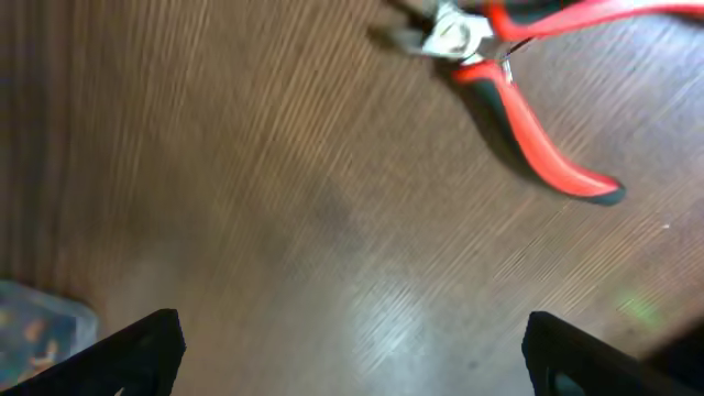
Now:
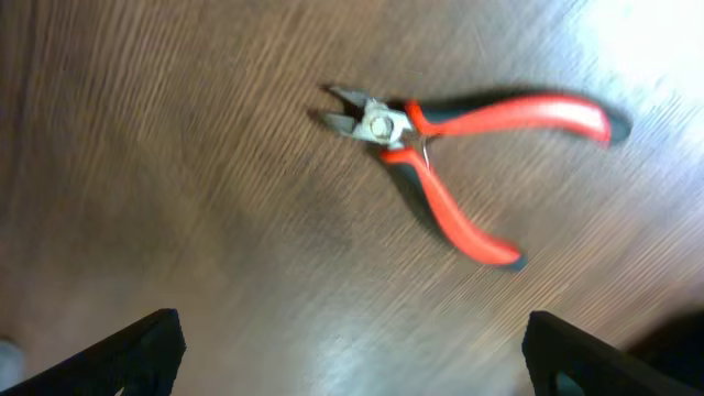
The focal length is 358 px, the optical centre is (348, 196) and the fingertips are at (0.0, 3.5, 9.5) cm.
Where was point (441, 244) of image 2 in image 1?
[521, 179]
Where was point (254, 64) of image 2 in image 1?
out of view
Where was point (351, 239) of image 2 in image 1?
[418, 180]
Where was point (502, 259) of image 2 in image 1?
[594, 190]
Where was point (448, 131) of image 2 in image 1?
[538, 33]
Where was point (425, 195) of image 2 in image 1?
[505, 117]
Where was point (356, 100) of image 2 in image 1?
[426, 7]
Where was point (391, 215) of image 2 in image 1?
[463, 148]
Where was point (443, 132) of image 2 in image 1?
[532, 35]
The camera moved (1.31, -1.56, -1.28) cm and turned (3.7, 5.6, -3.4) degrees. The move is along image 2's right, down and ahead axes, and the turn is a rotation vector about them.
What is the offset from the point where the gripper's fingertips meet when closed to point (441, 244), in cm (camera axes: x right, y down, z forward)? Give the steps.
Same point in image 1: (521, 179)
Lens distortion: small
Without the rotation = (521, 179) rotated by (-3.7, -5.6, 3.4) degrees = (480, 211)
Disparity in x = 480 - 441 = 39 px
Pixels from centre = 480 - 348 = 132 px
Depth = (focal length · move right - pixels from centre · move ahead) / disparity = (358 · 1.31 - 132 · (-1.28)) / 39 = (468.98 - (-168.96)) / 39 = 637.94 / 39 = 16.4 cm
Right of the camera = (x - centre x) · depth / focal length = (441 - 348) · 16.4 / 358 = 4.3 cm
Down from the camera = (y - centre y) · depth / focal length = (244 - 196) · 16.4 / 358 = 2.2 cm
From the fingertips = (right, down, depth) - fingertips = (4.3, 2.2, 16.4) - (0.0, 3.5, 9.5) = (4.3, -1.3, 6.9) cm
Is that point where the fingertips would close? no
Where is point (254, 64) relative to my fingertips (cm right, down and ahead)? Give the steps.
Same point in image 1: out of view, so can't triangulate
Depth ≈ 12.7 cm
Right of the camera = (x - centre x) · depth / focal length = (254 - 348) · 12.7 / 358 = -3.3 cm
Down from the camera = (y - centre y) · depth / focal length = (64 - 196) · 12.7 / 358 = -4.7 cm
From the fingertips = (right, down, depth) - fingertips = (-3.3, -4.7, 12.7) - (0.0, 3.5, 9.5) = (-3.3, -8.2, 3.2) cm
Is that point where the fingertips would close? no
